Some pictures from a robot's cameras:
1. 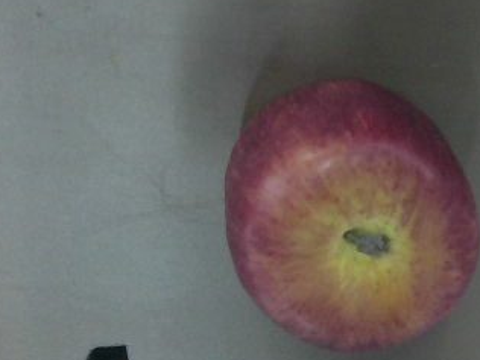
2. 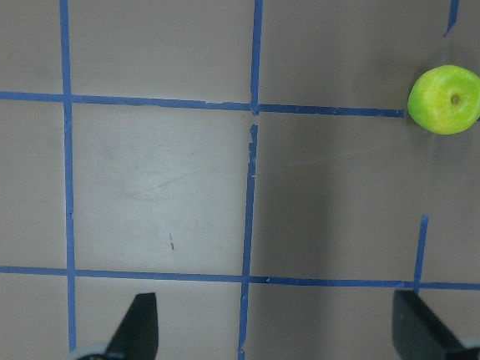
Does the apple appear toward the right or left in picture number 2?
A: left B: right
B
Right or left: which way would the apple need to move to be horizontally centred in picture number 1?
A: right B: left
B
